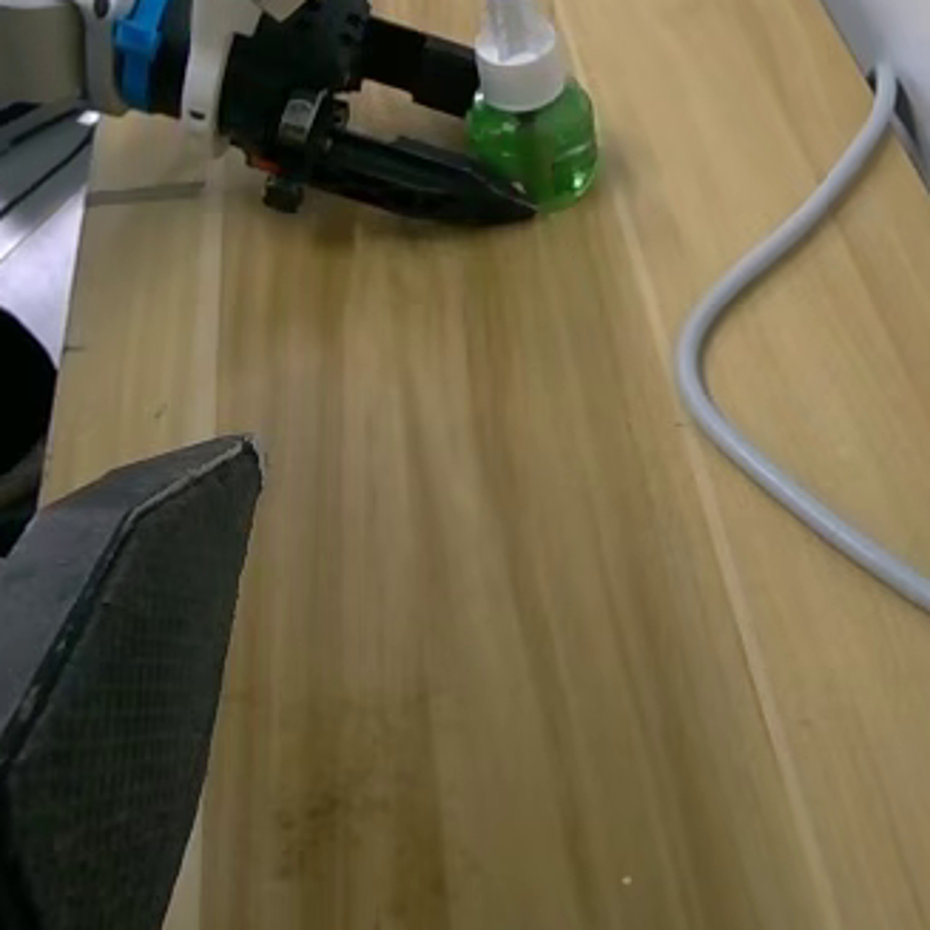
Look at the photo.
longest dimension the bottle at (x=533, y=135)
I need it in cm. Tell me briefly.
Probably 6.5 cm.
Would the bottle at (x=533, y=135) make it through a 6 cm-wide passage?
Yep
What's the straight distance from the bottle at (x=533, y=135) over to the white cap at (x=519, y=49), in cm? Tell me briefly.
My estimate is 2.9 cm.
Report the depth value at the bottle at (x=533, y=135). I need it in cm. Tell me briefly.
36.4 cm or so.
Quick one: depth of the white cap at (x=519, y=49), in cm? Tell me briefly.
Roughly 34.9 cm.
